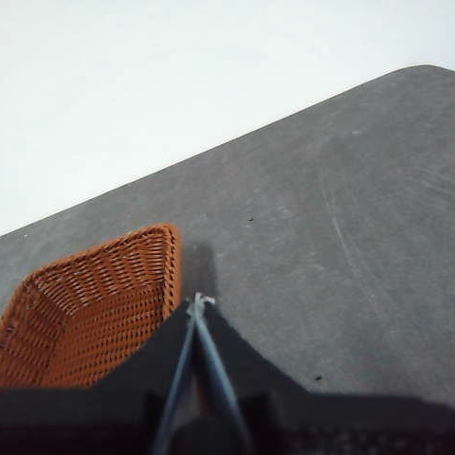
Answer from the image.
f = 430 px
(1) do i go right to grab the wicker basket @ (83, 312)?
Solution: No.
(2) Along the tool's pointing axis, how far past the tip is the wicker basket (millimetres)? Number only.
Solution: 293
(3) For the wicker basket, give the up-or-down offset from the gripper's boresight in the wrist image. (Unit: millimetres) Number only. Count down as positive.
Solution: 188
